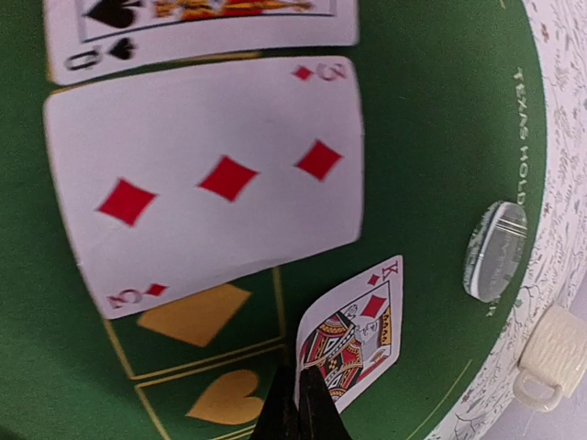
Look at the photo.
The image puts pixel 426,353 at a depth of 153mm.
Pixel 326,401 has a depth from the camera of 70mm.
Subtracting the depth of pixel 31,154 from that of pixel 499,272 gives 98mm.
The camera sees pixel 140,121 at a depth of 65mm.
Along the camera's viewing axis, pixel 22,206 is 58mm out.
